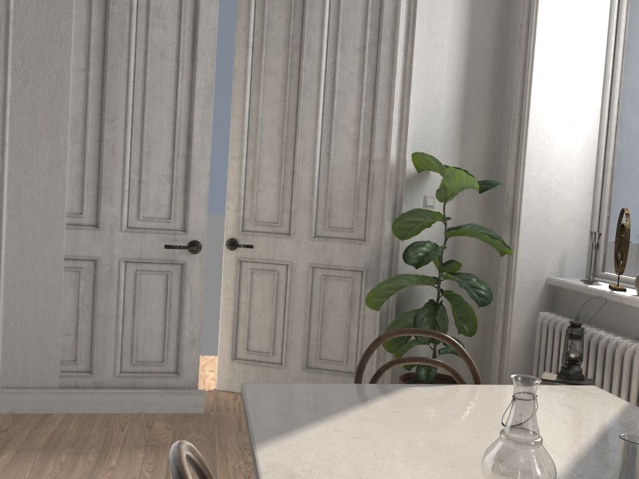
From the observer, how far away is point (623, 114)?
353 cm

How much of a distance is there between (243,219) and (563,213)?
6.52 feet

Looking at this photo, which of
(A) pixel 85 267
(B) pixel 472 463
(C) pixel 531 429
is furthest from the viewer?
(A) pixel 85 267

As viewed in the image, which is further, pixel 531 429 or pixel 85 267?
pixel 85 267

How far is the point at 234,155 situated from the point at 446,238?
58.5 inches

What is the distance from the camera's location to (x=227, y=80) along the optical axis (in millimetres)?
42674

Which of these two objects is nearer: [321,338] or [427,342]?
[427,342]

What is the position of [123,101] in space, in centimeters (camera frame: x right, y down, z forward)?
(-112, -79, 354)

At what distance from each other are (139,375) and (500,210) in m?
2.41

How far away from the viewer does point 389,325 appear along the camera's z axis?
3.69 meters

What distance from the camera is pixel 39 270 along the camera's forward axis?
3508 mm

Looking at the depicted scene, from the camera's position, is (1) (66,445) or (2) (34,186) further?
(2) (34,186)

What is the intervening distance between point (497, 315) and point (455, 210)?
0.70 meters

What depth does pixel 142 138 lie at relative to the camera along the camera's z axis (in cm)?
359

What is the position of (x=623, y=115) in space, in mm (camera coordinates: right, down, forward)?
(1739, -712, 3529)

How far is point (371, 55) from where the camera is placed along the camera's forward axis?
385 centimetres

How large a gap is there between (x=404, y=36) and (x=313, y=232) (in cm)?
133

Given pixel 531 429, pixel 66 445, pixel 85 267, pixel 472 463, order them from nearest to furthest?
pixel 531 429 → pixel 472 463 → pixel 66 445 → pixel 85 267

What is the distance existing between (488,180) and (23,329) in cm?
270

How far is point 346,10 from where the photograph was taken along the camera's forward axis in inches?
152

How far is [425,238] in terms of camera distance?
12.8ft

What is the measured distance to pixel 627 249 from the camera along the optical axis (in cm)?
304

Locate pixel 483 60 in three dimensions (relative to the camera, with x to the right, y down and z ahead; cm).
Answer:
(103, -113, 389)
